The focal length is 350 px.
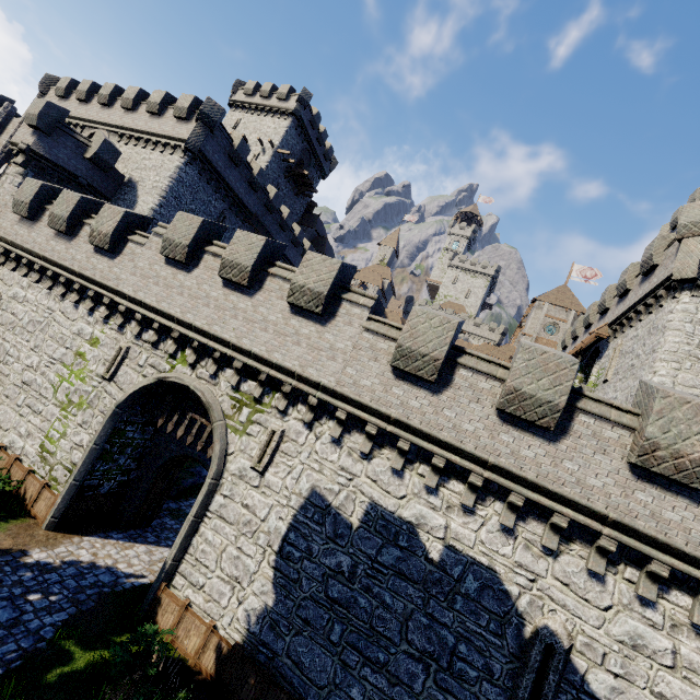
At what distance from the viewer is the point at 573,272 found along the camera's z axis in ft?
171

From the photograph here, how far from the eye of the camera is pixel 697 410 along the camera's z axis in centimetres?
762

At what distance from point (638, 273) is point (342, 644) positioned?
24523 mm

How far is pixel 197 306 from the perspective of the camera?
12.6 m

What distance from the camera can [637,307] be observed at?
19.6 metres

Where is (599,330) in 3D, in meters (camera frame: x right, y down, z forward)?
(16.33, -1.25, 22.88)

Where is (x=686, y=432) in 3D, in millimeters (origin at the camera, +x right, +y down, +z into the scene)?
(7267, 1784, 7562)

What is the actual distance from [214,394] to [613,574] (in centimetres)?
1193

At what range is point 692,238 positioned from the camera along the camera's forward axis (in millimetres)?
16094

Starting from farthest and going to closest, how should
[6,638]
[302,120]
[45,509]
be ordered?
1. [302,120]
2. [45,509]
3. [6,638]

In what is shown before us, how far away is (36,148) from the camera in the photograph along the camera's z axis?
22719 millimetres

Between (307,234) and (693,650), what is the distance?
4775 cm

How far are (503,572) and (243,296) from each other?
11049mm

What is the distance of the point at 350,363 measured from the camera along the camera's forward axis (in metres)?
10.5

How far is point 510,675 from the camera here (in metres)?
7.98

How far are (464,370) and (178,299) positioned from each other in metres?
10.3

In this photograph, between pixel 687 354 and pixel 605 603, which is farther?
pixel 687 354

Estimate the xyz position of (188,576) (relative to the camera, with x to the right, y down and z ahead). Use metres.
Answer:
(-4.82, 6.78, 10.46)

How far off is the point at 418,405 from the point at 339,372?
8.21 feet

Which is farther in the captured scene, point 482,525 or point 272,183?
point 272,183

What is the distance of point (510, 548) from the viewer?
340 inches

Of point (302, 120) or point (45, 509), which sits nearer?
point (45, 509)

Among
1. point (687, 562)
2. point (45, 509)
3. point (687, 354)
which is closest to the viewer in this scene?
point (687, 562)
